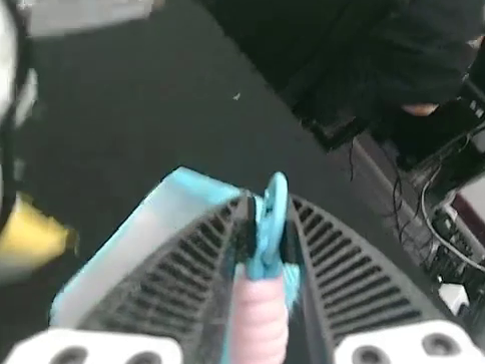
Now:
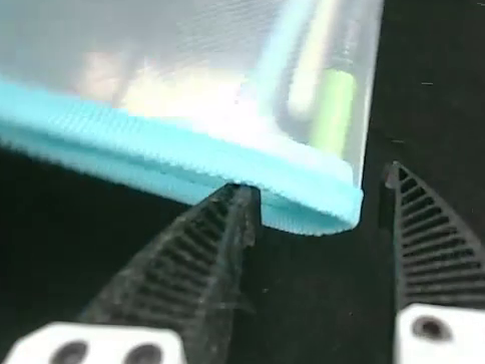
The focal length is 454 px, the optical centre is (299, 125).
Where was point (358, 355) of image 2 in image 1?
out of view
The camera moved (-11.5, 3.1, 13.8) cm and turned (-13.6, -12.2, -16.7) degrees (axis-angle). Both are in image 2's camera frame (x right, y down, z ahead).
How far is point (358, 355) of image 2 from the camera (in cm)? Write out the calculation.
Same point in image 1: out of view, so can't triangulate
Depth by eye ≈ 19.1 cm
